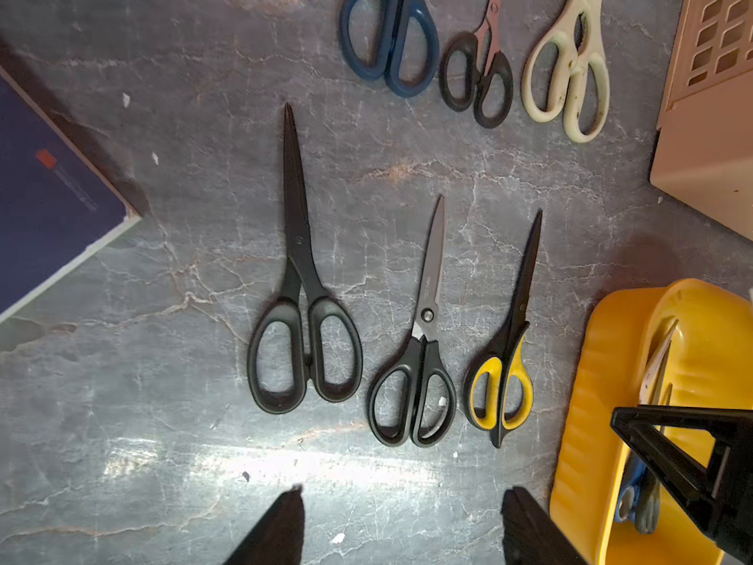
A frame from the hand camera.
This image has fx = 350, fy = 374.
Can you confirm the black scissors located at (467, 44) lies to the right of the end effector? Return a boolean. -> true
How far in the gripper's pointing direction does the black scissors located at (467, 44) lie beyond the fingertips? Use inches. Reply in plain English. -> For the fingertips to be even with the black scissors located at (467, 44), the arm must advance 9.3 inches.
